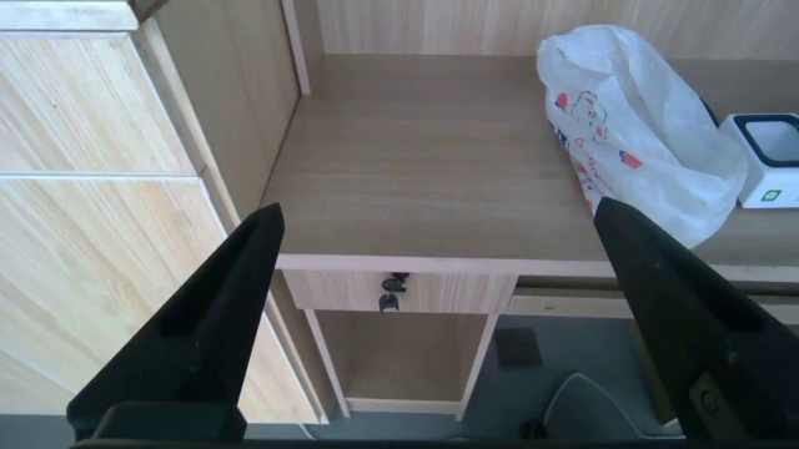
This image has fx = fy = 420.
Need the bag's length. Report lengths in cm.
Answer:
29.5 centimeters.
